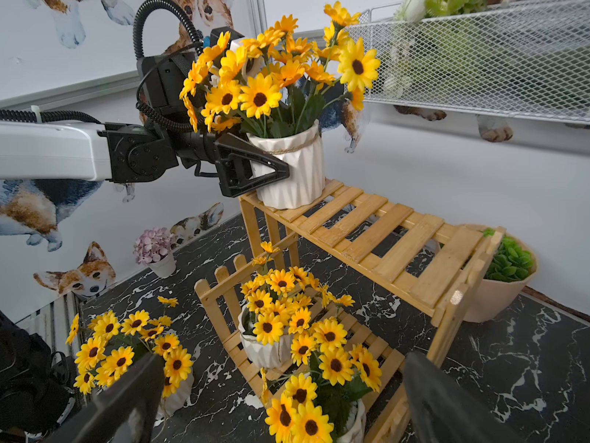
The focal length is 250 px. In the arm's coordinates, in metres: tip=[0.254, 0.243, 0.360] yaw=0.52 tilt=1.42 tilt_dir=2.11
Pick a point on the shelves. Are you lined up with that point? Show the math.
Shelves: pixel (381, 234)
Where the gripper would land if lowered vertically: below the picture
Error right in the picture ≈ 0.085 m
Error up in the picture ≈ 0.147 m
Picture right, in the arm's axes = (cos(yaw), sin(yaw)) = (cos(0.52), sin(0.52)) = (0.868, 0.497)
Picture up, in the arm's axes = (-sin(yaw), cos(yaw)) = (-0.497, 0.868)
Move = error right · picture right + error up · picture up = 0.085 · (0.868, 0.497) + 0.147 · (-0.497, 0.868) = (0.001, 0.170) m
New position = tip + move = (0.254, 0.243) + (0.001, 0.170) = (0.255, 0.413) m
Distance to move = √(0.001² + 0.170²) = 0.170 m
Lined up (within 0.02 m)? 0.170 ≥ 0.02, so no
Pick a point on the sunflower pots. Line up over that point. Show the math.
Sunflower pots: pixel (304, 177)
Where the gripper would land if lowered vertically: below the picture
Error right in the picture ≈ 0.017 m
Error up in the picture ≈ 0.217 m
Picture right, in the arm's axes = (cos(yaw), sin(yaw)) = (cos(0.52), sin(0.52)) = (0.868, 0.497)
Picture up, in the arm's axes = (-sin(yaw), cos(yaw)) = (-0.497, 0.868)
Move = error right · picture right + error up · picture up = 0.017 · (0.868, 0.497) + 0.217 · (-0.497, 0.868) = (-0.093, 0.197) m
New position = tip + move = (0.254, 0.243) + (-0.093, 0.197) = (0.161, 0.440) m
Distance to move = √((-0.093)² + 0.197²) = 0.218 m
Already lined up (within 0.02 m)? 0.218 ≥ 0.02, so no
